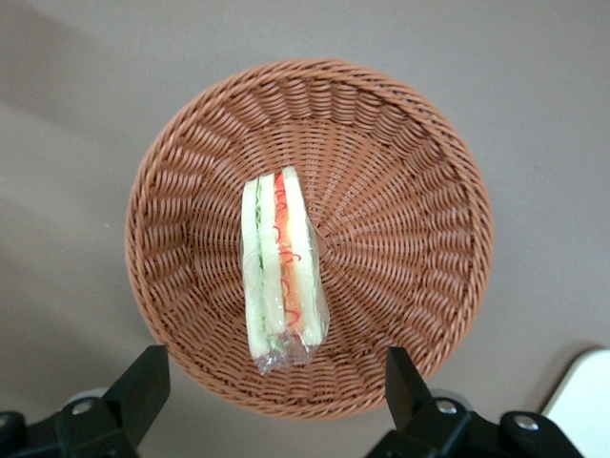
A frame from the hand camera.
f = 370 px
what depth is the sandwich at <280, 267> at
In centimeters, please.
25.6 centimeters
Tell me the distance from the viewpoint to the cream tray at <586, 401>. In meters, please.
0.369 meters
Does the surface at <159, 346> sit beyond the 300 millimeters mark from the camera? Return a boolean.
False
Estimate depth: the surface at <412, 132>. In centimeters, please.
29.2 centimeters
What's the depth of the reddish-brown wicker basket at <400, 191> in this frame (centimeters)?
32.7 centimeters
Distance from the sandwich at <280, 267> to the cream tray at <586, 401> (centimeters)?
35.0 centimeters
